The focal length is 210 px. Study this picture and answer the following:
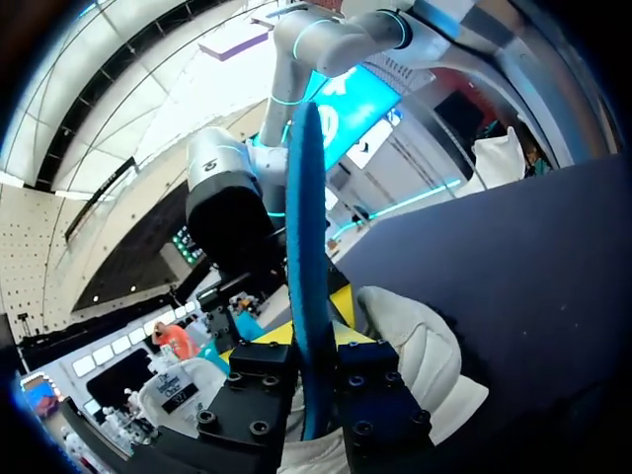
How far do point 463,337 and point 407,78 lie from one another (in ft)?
9.556

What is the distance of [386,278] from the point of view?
1.354 ft

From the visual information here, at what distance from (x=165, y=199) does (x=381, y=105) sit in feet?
20.741

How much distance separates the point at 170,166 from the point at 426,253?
6990 mm

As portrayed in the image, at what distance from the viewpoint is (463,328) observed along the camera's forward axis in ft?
0.516

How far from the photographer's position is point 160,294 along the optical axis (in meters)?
5.818

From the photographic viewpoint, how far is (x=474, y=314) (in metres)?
0.157

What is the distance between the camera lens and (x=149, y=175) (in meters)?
4.857

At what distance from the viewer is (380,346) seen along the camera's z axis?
7.7 cm

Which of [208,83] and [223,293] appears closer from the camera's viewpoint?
[223,293]

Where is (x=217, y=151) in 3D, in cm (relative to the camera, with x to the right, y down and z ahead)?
(-12.8, -12.0, 23.8)

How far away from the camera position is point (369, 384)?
2.37 inches

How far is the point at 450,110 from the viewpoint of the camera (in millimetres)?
1235

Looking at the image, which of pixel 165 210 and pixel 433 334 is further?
pixel 165 210

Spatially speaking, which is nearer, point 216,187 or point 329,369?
point 329,369

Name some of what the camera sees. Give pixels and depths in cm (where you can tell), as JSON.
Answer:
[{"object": "shoe", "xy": [415, 345], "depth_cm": 9.2}, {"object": "insole", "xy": [305, 247]}]

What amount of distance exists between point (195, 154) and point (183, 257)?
24.756ft

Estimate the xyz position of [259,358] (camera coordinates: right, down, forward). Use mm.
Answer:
(-21, 44, 68)
